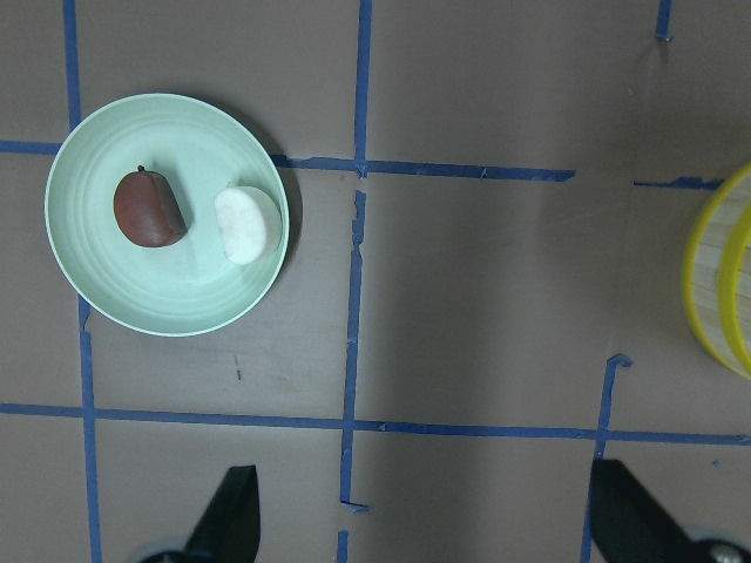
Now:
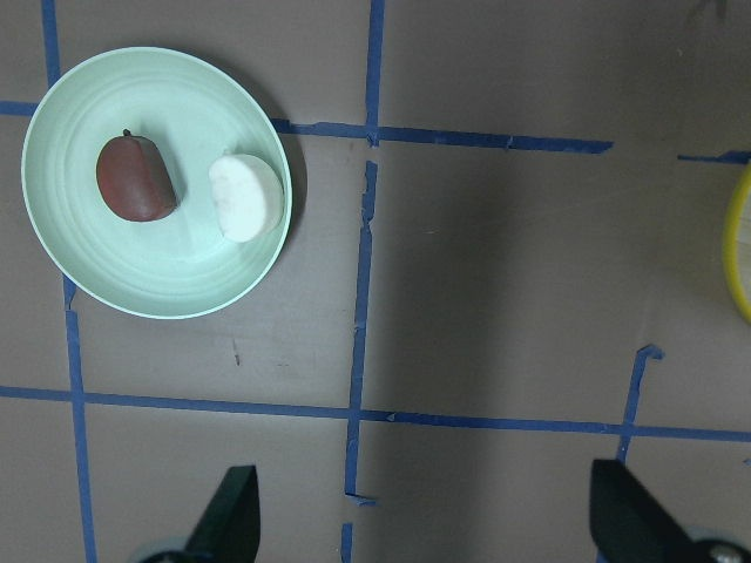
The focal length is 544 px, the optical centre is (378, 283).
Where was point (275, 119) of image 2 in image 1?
[273, 154]
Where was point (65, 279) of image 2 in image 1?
[80, 301]
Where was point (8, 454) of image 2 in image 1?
[22, 469]
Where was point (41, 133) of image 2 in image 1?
[64, 169]
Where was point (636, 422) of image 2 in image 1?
[610, 427]
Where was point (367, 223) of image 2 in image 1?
[358, 246]
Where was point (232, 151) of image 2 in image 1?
[235, 184]
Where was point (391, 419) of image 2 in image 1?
[382, 429]
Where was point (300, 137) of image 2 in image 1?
[296, 171]
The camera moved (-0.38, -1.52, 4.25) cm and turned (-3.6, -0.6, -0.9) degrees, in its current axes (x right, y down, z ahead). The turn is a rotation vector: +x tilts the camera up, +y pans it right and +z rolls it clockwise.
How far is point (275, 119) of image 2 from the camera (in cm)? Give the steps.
Match in image 1: (273, 154)
Lens distortion: small
Without the rotation = (273, 154) rotated by (3.6, 0.6, 0.9) degrees = (279, 116)
Disparity in x = 279 - 275 = 4 px, too small to triangulate
Depth by eye ~ 41.6 cm
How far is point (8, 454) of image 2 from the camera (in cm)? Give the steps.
Match in image 1: (22, 469)
Lens distortion: small
Without the rotation = (22, 469) rotated by (3.6, 0.6, 0.9) degrees = (34, 425)
Disparity in y = 425 - 454 = -29 px
Pixels from centre = 425 - 283 = 142 px
Depth = (focal length * move down - pixels from centre * move ahead) / disparity = (544 * (-1.52) - 142 * 4.25) / (-29) = (-826.88 - 603.5) / (-29) = -1430.38 / (-29) = 49.3 cm
